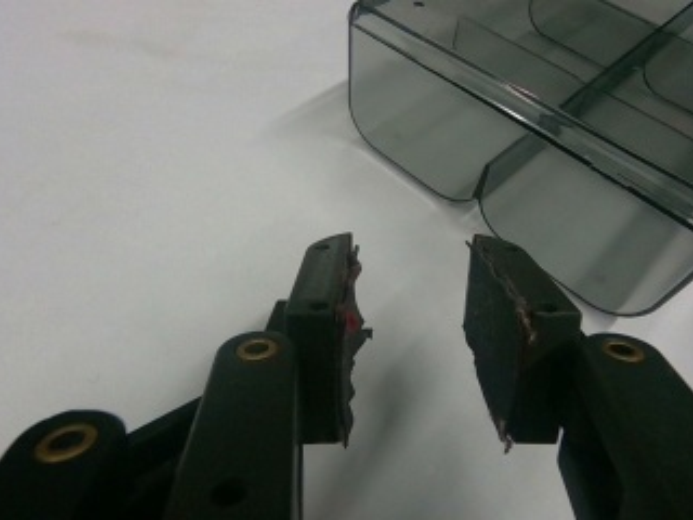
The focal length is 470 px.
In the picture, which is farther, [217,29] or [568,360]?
[217,29]

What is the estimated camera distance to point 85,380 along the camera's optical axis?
0.416 ft

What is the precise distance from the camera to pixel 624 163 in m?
0.108

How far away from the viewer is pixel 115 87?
19.7 cm

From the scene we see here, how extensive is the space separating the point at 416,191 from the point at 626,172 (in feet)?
0.238

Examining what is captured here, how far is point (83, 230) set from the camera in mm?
155

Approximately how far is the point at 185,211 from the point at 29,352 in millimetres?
60

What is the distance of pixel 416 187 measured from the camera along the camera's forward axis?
16.8cm

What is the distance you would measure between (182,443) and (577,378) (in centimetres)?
5.8

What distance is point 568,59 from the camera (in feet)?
0.703

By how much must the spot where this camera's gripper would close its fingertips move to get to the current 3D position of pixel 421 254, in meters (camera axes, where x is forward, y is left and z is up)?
(0.041, -0.009, 0.004)

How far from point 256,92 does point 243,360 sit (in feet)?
0.506

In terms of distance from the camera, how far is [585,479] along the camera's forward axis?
6.5 centimetres

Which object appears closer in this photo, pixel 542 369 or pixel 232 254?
pixel 542 369

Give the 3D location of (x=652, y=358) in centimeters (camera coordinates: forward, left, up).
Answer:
(6.7, -4.6, -1.5)

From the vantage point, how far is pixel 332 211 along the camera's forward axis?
0.530ft

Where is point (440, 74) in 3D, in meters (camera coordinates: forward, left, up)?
(0.132, -0.027, 0.052)

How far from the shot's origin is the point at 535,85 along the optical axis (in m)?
0.176

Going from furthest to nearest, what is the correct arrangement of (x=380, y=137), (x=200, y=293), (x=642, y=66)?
(x=642, y=66) > (x=380, y=137) > (x=200, y=293)

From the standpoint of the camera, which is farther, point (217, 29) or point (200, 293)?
point (217, 29)

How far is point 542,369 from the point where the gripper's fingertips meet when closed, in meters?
0.044

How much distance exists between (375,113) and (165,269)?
0.086 metres

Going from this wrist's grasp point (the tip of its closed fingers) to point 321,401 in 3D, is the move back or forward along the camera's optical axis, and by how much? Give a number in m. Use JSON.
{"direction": "back", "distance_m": 0.034}

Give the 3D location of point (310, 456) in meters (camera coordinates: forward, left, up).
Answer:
(0.117, 0.009, -0.049)

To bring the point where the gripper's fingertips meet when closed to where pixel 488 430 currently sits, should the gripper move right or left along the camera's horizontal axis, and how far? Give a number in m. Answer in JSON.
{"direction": "right", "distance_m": 0.022}

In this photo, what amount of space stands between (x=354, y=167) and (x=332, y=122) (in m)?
0.026

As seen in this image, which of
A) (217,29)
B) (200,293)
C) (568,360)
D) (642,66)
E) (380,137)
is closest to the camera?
(568,360)
